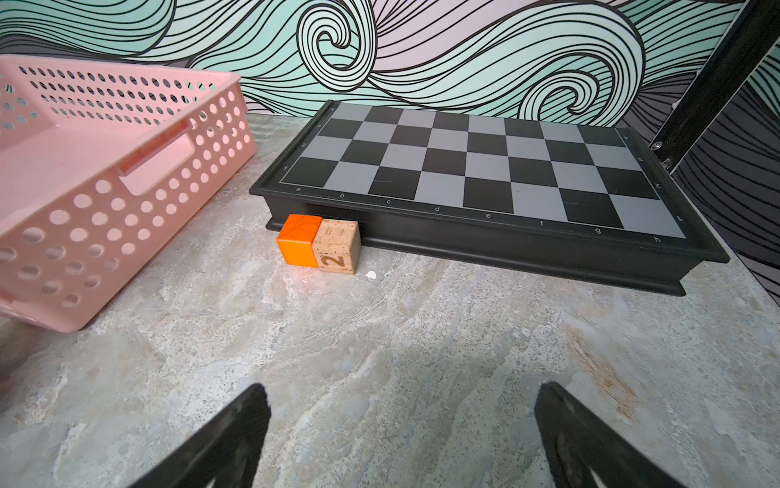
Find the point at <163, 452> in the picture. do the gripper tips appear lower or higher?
In the picture, the gripper tips appear higher than the point at <163, 452>.
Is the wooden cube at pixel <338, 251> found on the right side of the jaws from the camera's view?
No
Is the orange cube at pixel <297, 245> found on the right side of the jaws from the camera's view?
No
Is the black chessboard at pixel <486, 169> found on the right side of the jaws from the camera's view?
Yes
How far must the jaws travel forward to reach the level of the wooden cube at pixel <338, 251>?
11.7 centimeters ahead.
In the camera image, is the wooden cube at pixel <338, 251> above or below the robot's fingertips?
In the camera image, the wooden cube at pixel <338, 251> is above the robot's fingertips.
